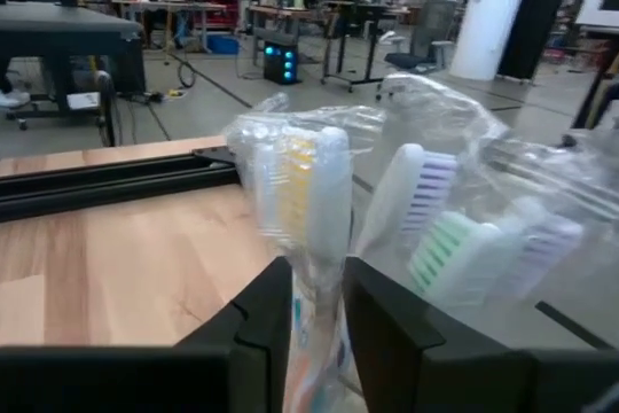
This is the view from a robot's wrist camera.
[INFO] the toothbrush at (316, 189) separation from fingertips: 2.7 centimetres.
